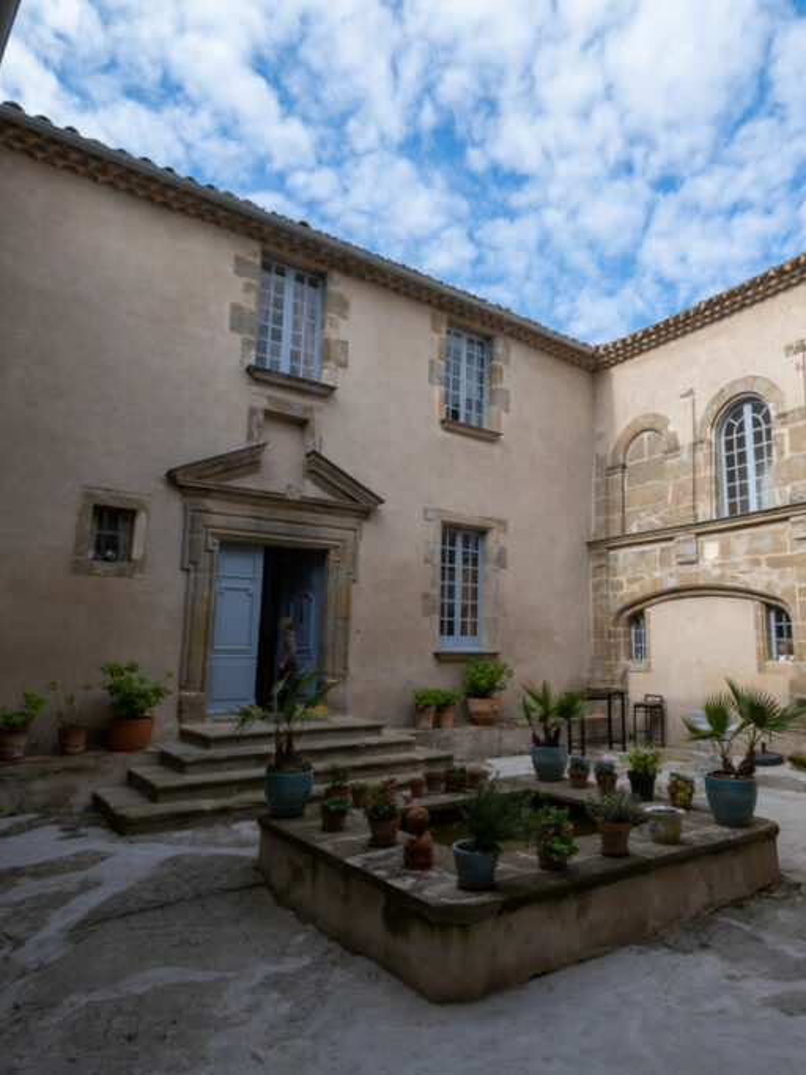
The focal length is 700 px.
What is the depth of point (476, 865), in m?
3.35
